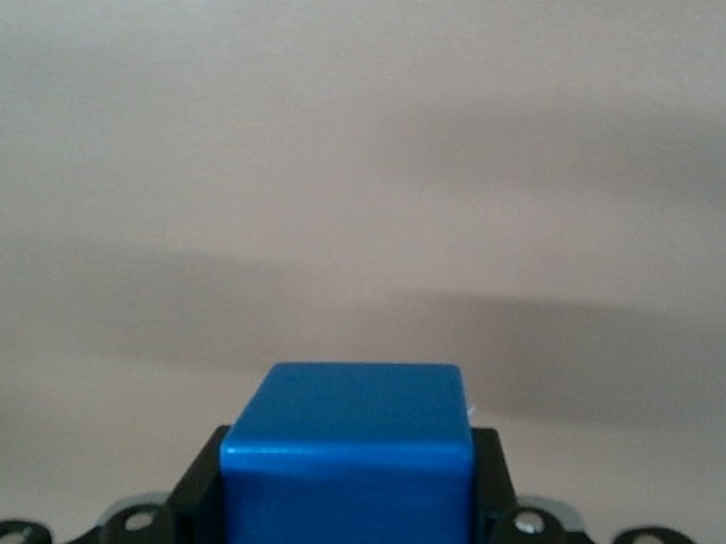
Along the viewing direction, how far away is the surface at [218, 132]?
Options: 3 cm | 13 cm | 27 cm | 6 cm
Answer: 27 cm
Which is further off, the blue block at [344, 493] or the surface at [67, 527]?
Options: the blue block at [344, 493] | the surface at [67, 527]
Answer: the surface at [67, 527]
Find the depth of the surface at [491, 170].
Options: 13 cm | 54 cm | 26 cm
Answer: 26 cm
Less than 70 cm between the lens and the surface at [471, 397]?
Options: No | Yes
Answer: Yes
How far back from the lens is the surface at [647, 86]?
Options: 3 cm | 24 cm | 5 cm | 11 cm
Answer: 24 cm
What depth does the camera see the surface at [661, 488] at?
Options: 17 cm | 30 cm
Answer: 30 cm
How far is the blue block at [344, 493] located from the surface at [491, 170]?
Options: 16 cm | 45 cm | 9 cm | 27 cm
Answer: 16 cm
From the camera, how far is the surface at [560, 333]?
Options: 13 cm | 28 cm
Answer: 28 cm
